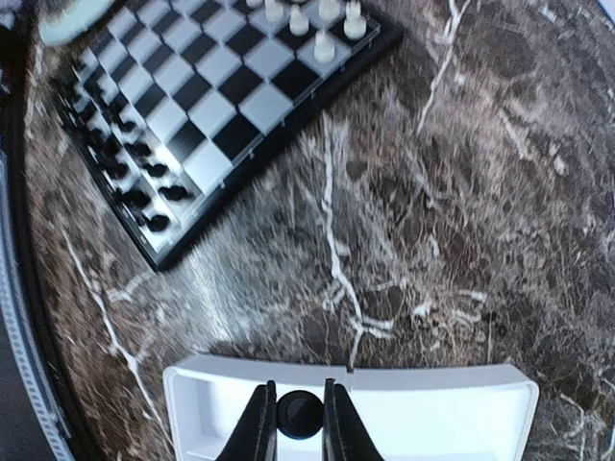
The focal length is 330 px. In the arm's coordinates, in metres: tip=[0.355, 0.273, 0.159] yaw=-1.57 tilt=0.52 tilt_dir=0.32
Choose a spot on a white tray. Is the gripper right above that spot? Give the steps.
White tray: at (445, 413)
Going straight down, the gripper lands at: (335, 310)
Gap right in the image ~ 0.089 m
Gap up in the image ~ -0.084 m
Image right, in the arm's axes = (cos(yaw), sin(yaw)) = (cos(-1.57), sin(-1.57)) = (0.001, -1.000)
Image up, in the arm's axes = (-sin(yaw), cos(yaw)) = (1.000, 0.001)
Move = gap right * image right + gap up * image up = 0.089 * (0.001, -1.000) + (-0.084) * (1.000, 0.001) = (-0.084, -0.089) m
Goal = tip + move = (0.355, 0.273) + (-0.084, -0.089) = (0.271, 0.184) m
Length of the move = sqrt((-0.084)**2 + (-0.089)**2) = 0.122 m
Lined up (within 0.02 m)? 0.122 >= 0.02, so no
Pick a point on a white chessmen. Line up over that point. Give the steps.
White chessmen: at (323, 48)
Going straight down, the gripper lands at: (335, 310)
Gap right in the image ~ -0.004 m
Gap up in the image ~ 0.200 m
Image right, in the arm's axes = (cos(yaw), sin(yaw)) = (cos(-1.57), sin(-1.57)) = (0.001, -1.000)
Image up, in the arm's axes = (-sin(yaw), cos(yaw)) = (1.000, 0.001)
Move = gap right * image right + gap up * image up = -0.004 * (0.001, -1.000) + 0.200 * (1.000, 0.001) = (0.200, 0.004) m
Goal = tip + move = (0.355, 0.273) + (0.200, 0.004) = (0.555, 0.277) m
Length of the move = sqrt(0.200**2 + 0.004**2) = 0.200 m
Lined up before moving (within 0.02 m)? 0.200 >= 0.02, so no
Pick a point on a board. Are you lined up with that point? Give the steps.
Board: at (184, 96)
Going straight down, the gripper lands at: (335, 310)
Gap right in the image ~ -0.124 m
Gap up in the image ~ 0.175 m
Image right, in the arm's axes = (cos(yaw), sin(yaw)) = (cos(-1.57), sin(-1.57)) = (0.001, -1.000)
Image up, in the arm's axes = (-sin(yaw), cos(yaw)) = (1.000, 0.001)
Move = gap right * image right + gap up * image up = -0.124 * (0.001, -1.000) + 0.175 * (1.000, 0.001) = (0.175, 0.124) m
Goal = tip + move = (0.355, 0.273) + (0.175, 0.124) = (0.530, 0.397) m
Length of the move = sqrt(0.175**2 + 0.124**2) = 0.214 m
Lined up (within 0.02 m)? 0.214 >= 0.02, so no
